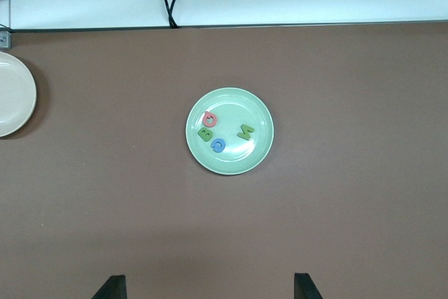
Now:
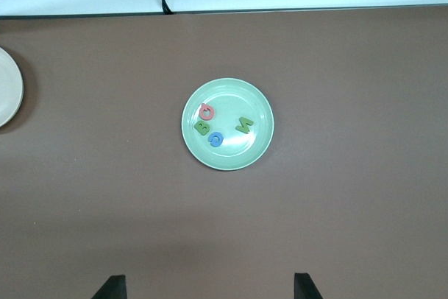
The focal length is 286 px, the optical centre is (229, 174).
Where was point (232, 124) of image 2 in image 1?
[234, 131]
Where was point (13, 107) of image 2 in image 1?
[26, 113]
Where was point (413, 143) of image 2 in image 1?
[407, 150]
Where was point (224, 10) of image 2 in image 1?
[226, 25]
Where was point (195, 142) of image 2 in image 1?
[198, 148]
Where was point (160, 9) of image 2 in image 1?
[167, 24]
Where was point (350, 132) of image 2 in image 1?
[346, 140]
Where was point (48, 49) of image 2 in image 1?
[61, 60]
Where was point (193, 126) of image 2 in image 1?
[197, 132]
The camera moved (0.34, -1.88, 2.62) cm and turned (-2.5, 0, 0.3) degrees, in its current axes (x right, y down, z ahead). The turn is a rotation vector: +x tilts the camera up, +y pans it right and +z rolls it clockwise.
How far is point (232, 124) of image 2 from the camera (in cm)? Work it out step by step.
In image 1: (234, 131)
Lens distortion: small
Corrected for the turn = (234, 131) rotated by (2.5, 0, -0.3) degrees = (234, 118)
Disparity in y = 118 - 124 = -6 px, too small to triangulate
Estimated depth ~ 63.0 cm
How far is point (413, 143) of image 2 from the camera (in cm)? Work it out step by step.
In image 1: (407, 150)
Lens distortion: small
Corrected for the turn = (407, 150) rotated by (2.5, 0, -0.3) degrees = (408, 136)
Disparity in y = 136 - 143 = -7 px, too small to triangulate
Estimated depth ~ 64.0 cm
